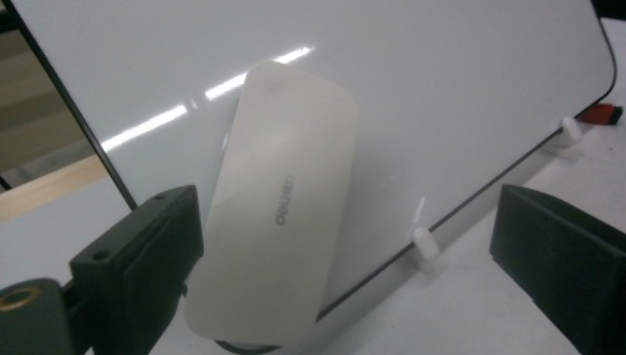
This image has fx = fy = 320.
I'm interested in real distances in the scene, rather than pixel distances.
Operator: What's the distance between point (78, 62) and point (226, 51)? No need to be exact. Reply in plain English.
Robot: ~7 cm
Operator: What's the distance between point (71, 110) and point (164, 284)? No need to be exact. Reply in plain English.
Robot: ~12 cm
Operator: What's the distance between point (465, 159) and point (389, 238)? No need to be exact. Reply in plain English.
Robot: ~8 cm
Operator: Is point (71, 110) at a shallower depth than point (389, 238)?
Robot: Yes
